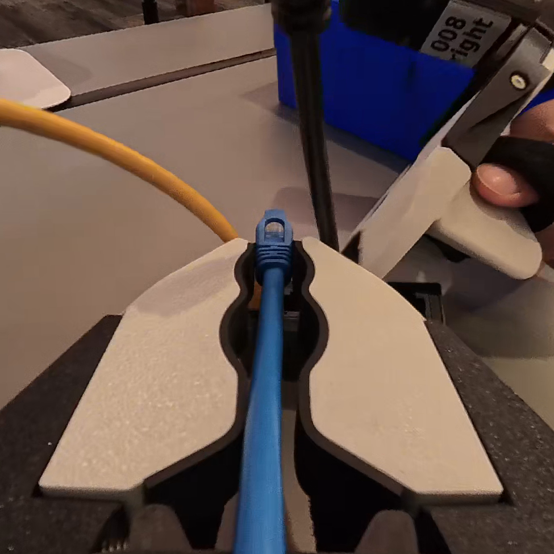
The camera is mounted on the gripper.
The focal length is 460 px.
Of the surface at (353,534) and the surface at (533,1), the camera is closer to the surface at (353,534).
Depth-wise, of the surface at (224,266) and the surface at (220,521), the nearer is the surface at (224,266).
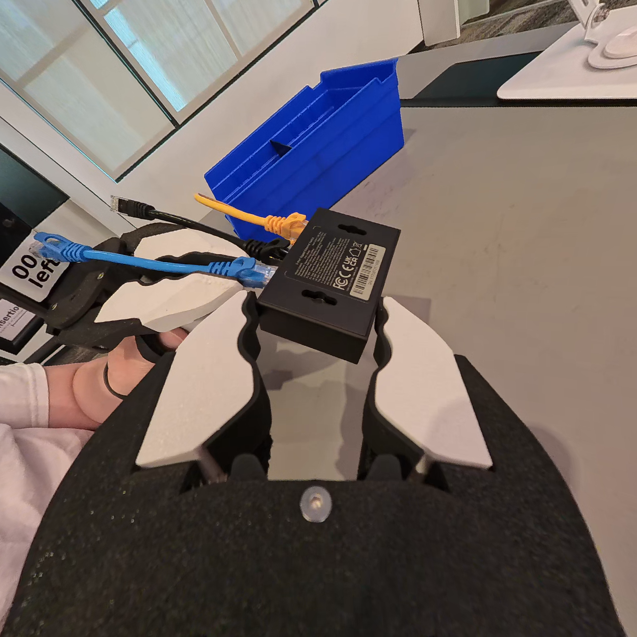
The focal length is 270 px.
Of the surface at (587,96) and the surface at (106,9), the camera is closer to the surface at (587,96).
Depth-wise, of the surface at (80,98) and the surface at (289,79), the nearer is the surface at (80,98).
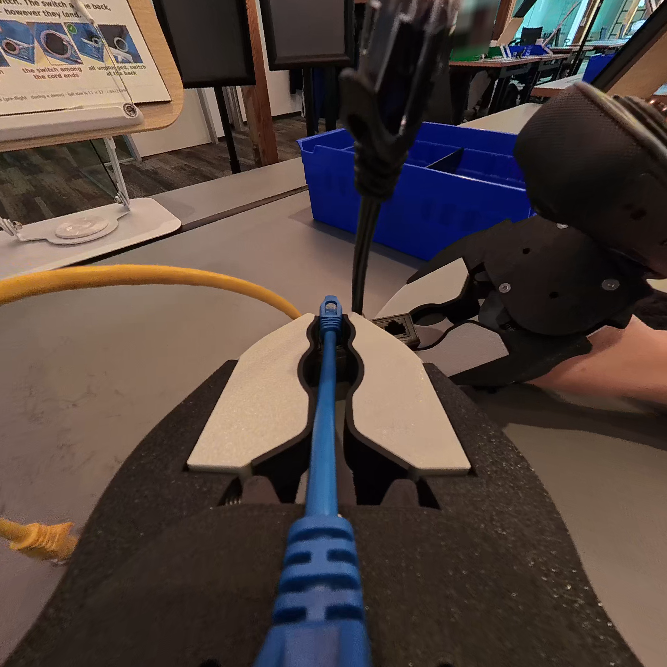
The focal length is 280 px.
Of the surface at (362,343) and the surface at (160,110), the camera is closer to the surface at (362,343).
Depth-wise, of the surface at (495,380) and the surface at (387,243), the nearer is the surface at (495,380).
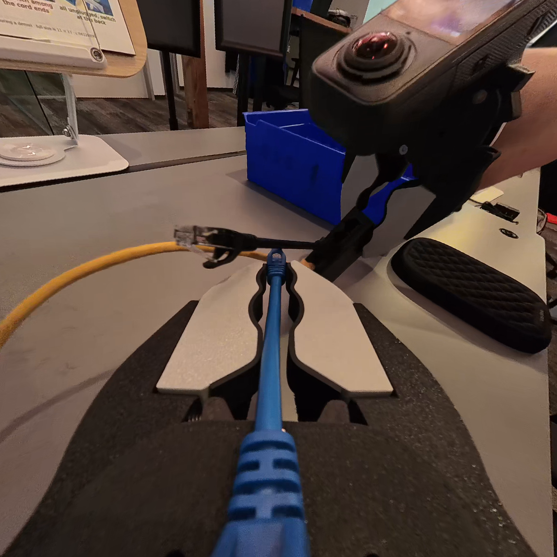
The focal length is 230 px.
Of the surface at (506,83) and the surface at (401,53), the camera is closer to the surface at (401,53).
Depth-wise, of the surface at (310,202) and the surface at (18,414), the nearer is the surface at (18,414).
